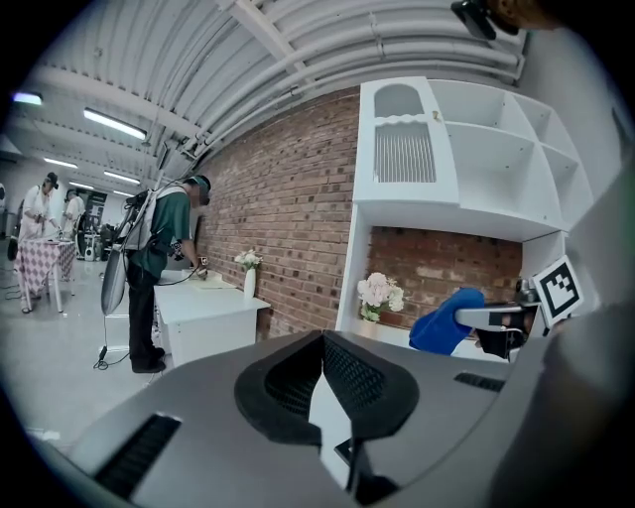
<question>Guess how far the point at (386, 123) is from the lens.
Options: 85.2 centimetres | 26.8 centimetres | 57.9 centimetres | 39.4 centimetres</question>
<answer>39.4 centimetres</answer>
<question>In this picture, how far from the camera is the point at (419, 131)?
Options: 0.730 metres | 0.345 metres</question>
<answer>0.345 metres</answer>
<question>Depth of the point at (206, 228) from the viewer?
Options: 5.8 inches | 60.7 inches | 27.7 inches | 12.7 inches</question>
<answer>60.7 inches</answer>
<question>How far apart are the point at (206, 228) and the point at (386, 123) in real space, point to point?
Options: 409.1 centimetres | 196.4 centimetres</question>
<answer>196.4 centimetres</answer>
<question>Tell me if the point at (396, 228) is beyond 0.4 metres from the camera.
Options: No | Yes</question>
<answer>Yes</answer>
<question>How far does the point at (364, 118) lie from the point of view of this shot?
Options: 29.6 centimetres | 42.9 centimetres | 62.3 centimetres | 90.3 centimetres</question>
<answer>42.9 centimetres</answer>
